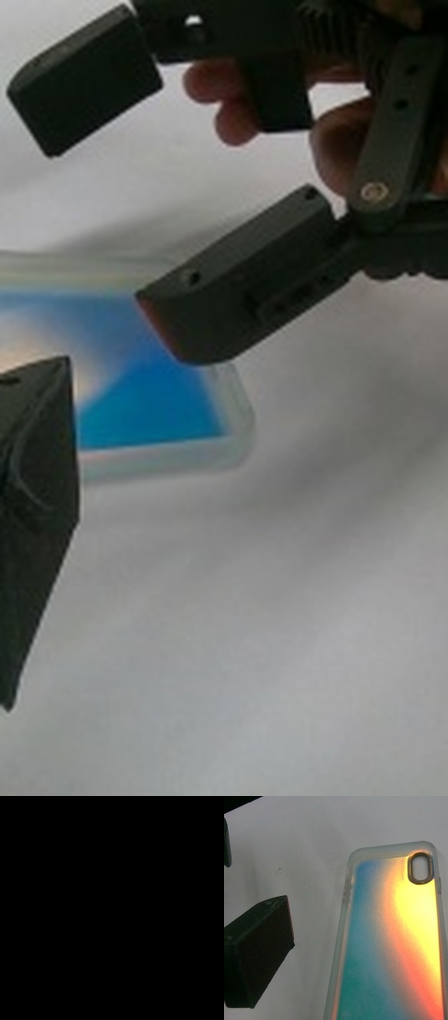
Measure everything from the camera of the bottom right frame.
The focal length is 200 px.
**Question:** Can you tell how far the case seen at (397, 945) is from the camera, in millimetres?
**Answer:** 136 millimetres

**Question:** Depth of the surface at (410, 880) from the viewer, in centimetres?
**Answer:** 15.8 centimetres

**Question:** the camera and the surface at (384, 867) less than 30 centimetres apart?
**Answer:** Yes

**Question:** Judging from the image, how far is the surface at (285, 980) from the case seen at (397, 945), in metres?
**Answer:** 0.085 metres

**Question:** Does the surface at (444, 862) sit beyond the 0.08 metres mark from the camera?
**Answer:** Yes

